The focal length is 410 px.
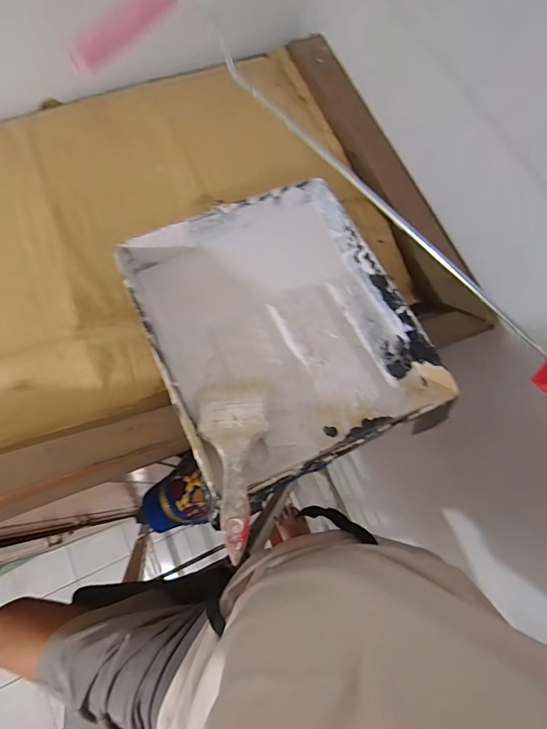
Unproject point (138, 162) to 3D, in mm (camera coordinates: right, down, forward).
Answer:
(-206, -307, 627)

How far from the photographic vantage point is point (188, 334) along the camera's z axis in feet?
1.70

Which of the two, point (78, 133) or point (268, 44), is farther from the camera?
point (268, 44)

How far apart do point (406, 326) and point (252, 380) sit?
0.20 meters

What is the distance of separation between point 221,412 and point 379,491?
120.3 centimetres

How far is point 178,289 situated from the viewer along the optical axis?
1.788 feet

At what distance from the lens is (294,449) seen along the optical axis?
45.2 centimetres

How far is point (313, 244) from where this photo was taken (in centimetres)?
57.1

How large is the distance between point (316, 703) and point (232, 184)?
0.61 m

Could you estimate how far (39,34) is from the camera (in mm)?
959

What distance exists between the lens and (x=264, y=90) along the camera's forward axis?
2.259ft

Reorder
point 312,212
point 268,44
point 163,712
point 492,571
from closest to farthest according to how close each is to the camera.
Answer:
point 163,712
point 312,212
point 268,44
point 492,571

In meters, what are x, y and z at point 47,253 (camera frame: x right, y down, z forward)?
(-0.311, -0.153, 0.568)

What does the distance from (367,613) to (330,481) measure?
7.310ft

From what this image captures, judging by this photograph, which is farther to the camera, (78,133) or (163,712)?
(78,133)

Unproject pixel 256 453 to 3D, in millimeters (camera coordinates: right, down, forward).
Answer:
(-19, 96, 447)

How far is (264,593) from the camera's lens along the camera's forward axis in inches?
15.72

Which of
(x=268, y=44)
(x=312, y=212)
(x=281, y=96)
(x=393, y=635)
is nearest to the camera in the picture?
(x=393, y=635)

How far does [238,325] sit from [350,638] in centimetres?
35.0

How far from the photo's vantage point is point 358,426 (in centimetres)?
46.7

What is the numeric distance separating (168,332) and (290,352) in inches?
6.13

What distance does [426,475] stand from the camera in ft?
3.29

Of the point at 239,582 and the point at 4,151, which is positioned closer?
the point at 239,582
